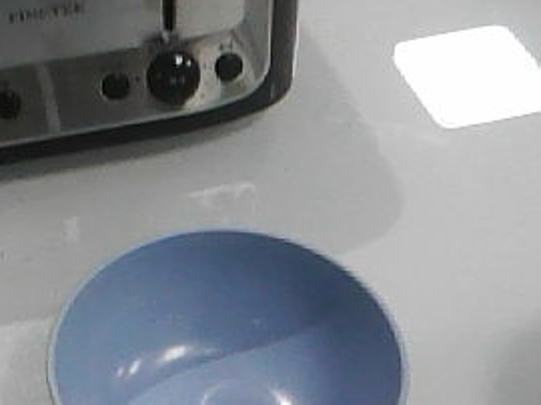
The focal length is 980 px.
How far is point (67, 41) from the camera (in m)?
0.47
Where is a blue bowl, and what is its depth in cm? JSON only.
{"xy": [213, 345], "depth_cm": 42.8}
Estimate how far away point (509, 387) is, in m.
0.42
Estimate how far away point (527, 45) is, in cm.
58.5
